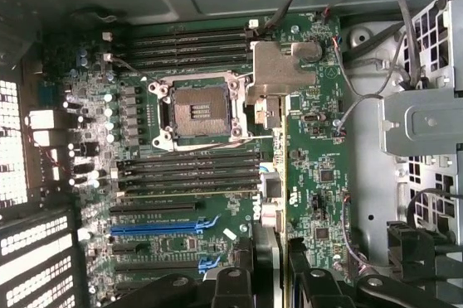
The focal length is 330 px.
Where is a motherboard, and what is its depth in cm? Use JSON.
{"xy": [306, 165], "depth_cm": 32.8}
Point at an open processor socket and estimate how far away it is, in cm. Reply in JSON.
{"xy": [199, 110], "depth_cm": 32.9}
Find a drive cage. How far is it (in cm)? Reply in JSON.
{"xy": [461, 123], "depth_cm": 24.1}
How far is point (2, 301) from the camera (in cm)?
24.7
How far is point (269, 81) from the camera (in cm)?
13.1
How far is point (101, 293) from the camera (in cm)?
34.6
